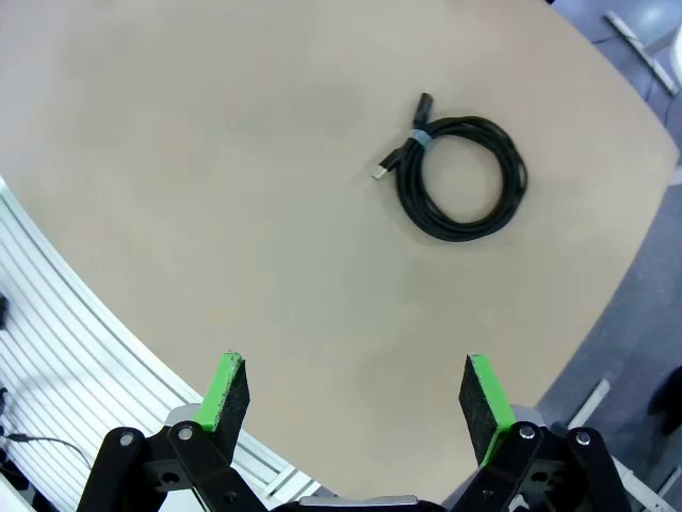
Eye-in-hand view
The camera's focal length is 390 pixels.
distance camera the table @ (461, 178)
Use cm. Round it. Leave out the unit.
35
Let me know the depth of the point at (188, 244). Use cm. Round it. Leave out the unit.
35
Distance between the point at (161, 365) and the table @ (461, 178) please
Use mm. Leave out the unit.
466
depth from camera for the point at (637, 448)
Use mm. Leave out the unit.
1332
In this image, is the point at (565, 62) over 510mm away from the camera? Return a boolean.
False
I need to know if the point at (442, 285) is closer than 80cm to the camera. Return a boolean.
True
